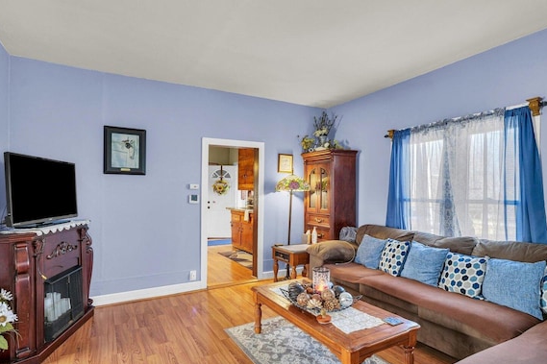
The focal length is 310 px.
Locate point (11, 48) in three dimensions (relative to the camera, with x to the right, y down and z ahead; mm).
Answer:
(-2551, -1296, 2944)

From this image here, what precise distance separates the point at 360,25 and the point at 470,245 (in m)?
2.25

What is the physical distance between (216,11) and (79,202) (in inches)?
101

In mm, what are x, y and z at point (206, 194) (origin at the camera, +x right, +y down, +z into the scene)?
(-922, 173, 4146)

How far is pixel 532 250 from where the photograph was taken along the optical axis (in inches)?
97.9

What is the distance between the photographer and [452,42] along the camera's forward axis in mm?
2874

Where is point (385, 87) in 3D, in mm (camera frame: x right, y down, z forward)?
(1484, -1254, 4136)

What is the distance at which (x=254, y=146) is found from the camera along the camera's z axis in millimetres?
4580

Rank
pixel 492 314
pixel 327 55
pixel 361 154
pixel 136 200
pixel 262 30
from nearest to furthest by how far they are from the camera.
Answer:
pixel 492 314 < pixel 262 30 < pixel 327 55 < pixel 136 200 < pixel 361 154

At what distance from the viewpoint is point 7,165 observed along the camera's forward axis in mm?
2191

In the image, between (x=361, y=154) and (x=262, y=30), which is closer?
(x=262, y=30)

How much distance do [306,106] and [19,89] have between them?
3.70m

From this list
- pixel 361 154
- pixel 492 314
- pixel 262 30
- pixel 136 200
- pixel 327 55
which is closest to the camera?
pixel 492 314

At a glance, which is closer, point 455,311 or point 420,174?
point 455,311

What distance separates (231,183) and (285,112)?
4.13 meters

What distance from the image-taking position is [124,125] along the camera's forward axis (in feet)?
12.0

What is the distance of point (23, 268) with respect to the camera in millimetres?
2215

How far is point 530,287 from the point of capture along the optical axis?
7.37 feet

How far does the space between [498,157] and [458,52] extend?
1.11 metres

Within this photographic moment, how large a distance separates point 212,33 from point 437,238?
299cm

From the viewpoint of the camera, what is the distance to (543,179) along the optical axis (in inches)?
104

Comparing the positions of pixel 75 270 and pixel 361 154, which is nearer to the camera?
pixel 75 270

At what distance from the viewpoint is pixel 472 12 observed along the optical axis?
2387 millimetres
